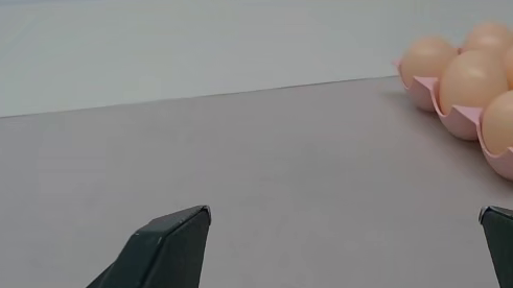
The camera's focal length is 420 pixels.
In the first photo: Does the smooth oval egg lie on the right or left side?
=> right
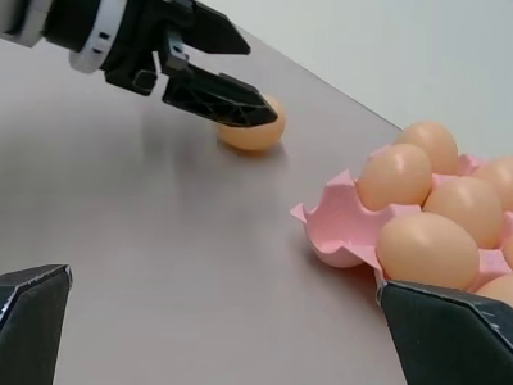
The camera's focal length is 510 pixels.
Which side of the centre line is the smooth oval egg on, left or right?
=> right
